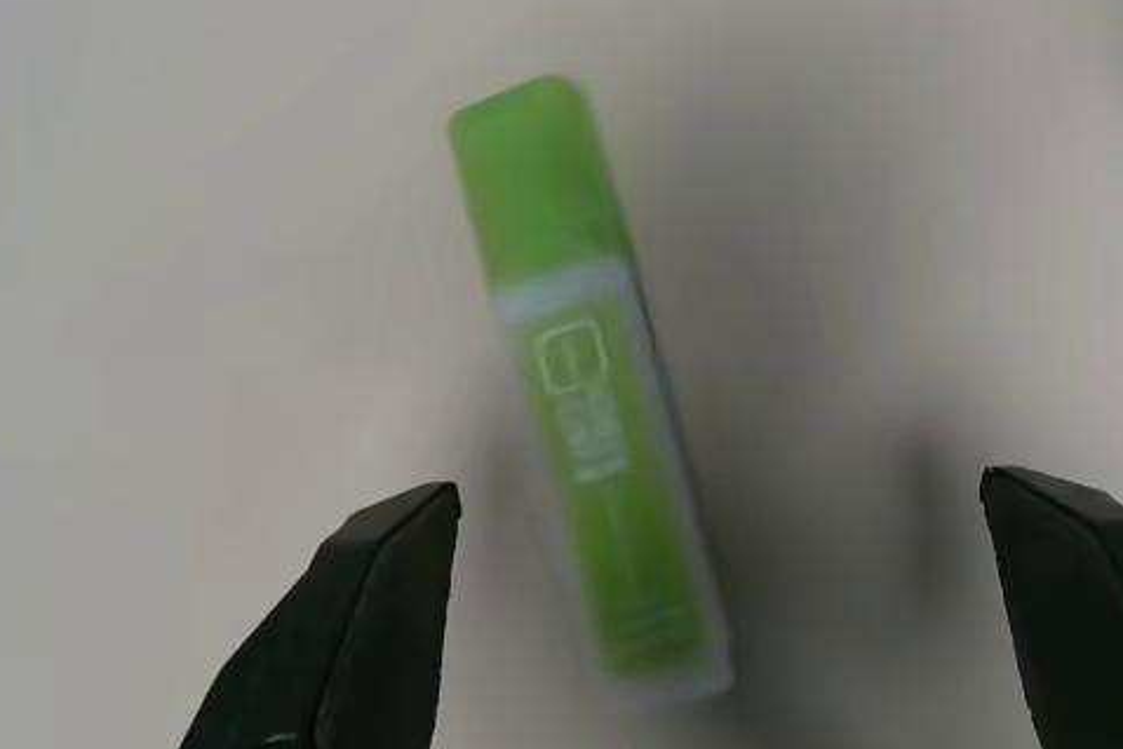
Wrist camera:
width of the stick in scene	0.9 inches
